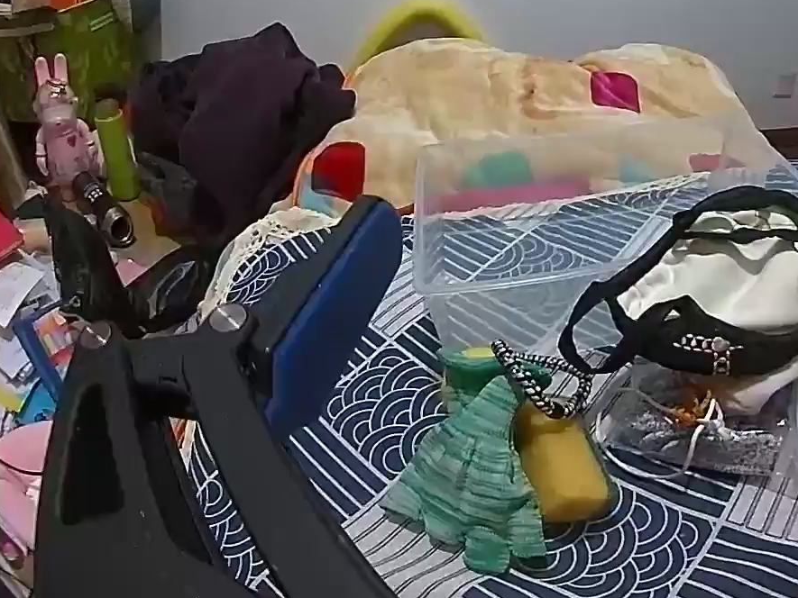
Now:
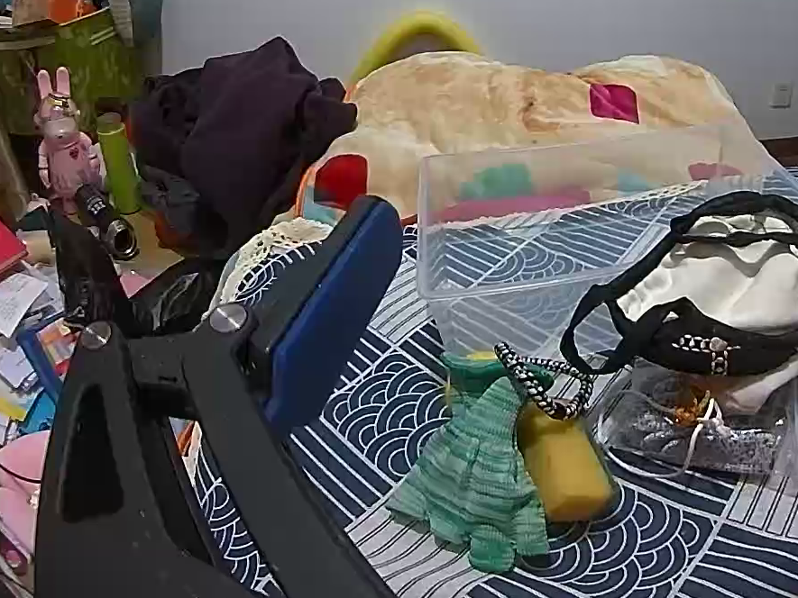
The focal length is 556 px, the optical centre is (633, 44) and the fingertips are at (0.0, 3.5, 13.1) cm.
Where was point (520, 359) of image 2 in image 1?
[517, 358]
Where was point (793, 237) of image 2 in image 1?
out of view
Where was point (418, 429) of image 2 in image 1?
[413, 425]
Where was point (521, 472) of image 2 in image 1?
[518, 472]
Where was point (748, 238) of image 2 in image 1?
[752, 234]
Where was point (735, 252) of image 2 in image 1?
[738, 249]
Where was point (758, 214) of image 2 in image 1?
[762, 210]
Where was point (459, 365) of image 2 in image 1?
[455, 362]
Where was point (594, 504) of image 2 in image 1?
[592, 505]
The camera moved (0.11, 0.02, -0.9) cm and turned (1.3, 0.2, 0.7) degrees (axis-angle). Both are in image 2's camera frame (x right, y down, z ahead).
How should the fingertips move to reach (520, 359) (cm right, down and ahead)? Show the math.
Same point in image 1: (517, 358)
Lens distortion: too large to triangulate
Depth ~ 21.5 cm
Right of the camera ~ -5.1 cm
Down from the camera ~ 14.1 cm
From the fingertips = (right, down, depth) - fingertips = (-5.1, 14.1, 21.5) - (0.0, 3.5, 13.1) = (-5.1, 10.6, 8.4) cm
Is that point where the fingertips would close? no
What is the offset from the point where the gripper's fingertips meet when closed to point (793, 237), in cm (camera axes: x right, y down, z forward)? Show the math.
Same point in image 1: out of view, so can't triangulate
Depth ~ 27.7 cm
Right of the camera ~ 8.6 cm
Down from the camera ~ 10.4 cm
From the fingertips = (right, down, depth) - fingertips = (8.6, 10.4, 27.7) - (0.0, 3.5, 13.1) = (8.6, 6.9, 14.6) cm
Is that point where the fingertips would close? no
